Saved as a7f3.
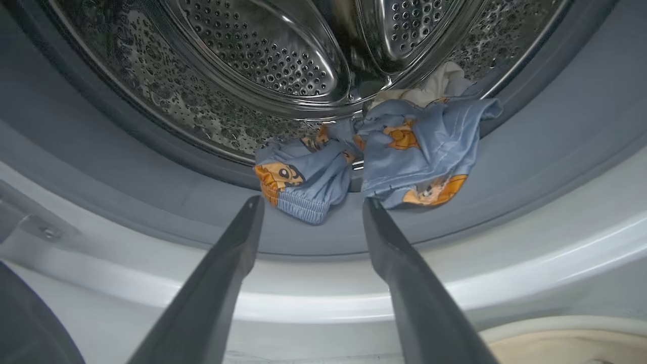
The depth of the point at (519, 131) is 14.1 cm.
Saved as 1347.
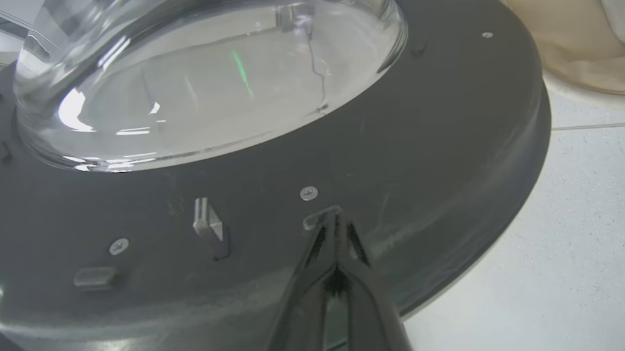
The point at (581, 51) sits 29.6 cm from the camera.
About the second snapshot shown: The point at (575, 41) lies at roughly 29.8 cm from the camera.
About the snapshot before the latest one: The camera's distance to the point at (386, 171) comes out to 17.1 cm.
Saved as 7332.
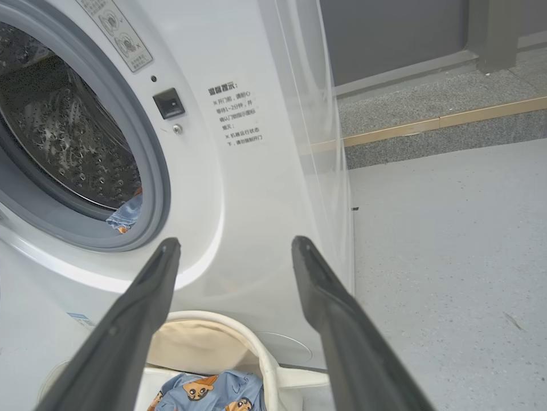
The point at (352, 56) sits 101.7 cm from the camera.
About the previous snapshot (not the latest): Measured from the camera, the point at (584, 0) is 28.4 cm away.
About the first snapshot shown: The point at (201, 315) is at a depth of 6.2 cm.
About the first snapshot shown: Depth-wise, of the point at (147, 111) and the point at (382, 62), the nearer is the point at (147, 111).
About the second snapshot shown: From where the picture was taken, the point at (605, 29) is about 27.7 cm away.
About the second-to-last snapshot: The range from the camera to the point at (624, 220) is 39.4 cm.
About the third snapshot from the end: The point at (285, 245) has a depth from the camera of 18.0 cm.
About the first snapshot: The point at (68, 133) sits 13.2 cm from the camera.
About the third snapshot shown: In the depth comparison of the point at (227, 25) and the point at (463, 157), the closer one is the point at (227, 25).
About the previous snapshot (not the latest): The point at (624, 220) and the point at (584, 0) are 32.1 cm apart.
